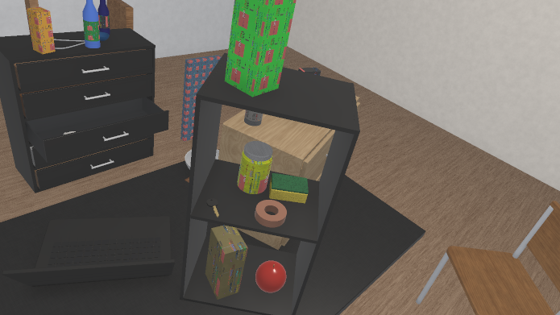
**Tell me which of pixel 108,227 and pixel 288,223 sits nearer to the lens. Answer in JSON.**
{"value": "pixel 288,223"}

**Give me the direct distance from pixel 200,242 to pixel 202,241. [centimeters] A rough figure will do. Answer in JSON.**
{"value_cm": 5}

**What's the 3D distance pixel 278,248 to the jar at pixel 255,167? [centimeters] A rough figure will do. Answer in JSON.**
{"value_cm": 41}

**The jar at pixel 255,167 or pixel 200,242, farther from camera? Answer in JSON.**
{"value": "pixel 200,242"}

